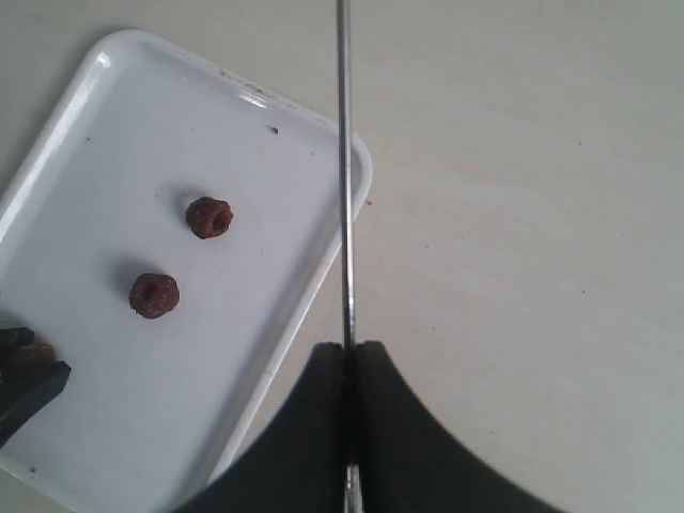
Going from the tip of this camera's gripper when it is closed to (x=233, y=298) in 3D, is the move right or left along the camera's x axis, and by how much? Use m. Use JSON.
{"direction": "left", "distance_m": 0.064}

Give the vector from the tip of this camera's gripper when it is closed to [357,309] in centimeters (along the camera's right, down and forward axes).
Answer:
(0.8, 0.9, 18.5)

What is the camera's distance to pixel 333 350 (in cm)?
11.2

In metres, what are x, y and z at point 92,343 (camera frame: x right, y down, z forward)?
(-0.145, 0.064, 0.312)

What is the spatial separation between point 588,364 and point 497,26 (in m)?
0.206

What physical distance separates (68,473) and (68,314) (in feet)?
0.295

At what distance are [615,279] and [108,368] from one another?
0.294 metres

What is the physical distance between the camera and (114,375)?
1.012 feet

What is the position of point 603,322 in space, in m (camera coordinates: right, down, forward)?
(0.146, 0.048, 0.295)

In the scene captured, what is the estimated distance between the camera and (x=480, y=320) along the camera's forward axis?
0.300 m

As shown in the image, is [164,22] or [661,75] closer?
[661,75]

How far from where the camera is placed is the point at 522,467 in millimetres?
288

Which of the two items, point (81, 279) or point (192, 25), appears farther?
point (192, 25)

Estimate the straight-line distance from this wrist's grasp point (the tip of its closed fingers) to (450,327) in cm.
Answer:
19.2

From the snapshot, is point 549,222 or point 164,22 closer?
point 549,222

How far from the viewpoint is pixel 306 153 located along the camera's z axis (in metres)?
0.319

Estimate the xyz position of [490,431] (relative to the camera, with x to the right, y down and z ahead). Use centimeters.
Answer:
(8.2, 10.8, 29.1)

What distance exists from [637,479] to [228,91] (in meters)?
0.318

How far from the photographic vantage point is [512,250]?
30.4 centimetres

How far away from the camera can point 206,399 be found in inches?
11.95

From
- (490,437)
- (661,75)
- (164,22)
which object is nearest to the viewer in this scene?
(490,437)

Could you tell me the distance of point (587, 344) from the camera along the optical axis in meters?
0.294

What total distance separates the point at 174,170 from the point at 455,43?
0.189 m

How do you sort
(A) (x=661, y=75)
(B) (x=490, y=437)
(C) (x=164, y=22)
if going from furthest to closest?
(C) (x=164, y=22), (A) (x=661, y=75), (B) (x=490, y=437)

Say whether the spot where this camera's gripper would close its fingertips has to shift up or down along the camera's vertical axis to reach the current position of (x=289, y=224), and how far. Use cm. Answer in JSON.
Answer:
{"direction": "up", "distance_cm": 4.0}

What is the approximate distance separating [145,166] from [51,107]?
2.97 inches

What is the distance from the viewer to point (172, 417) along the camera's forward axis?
30.4 cm
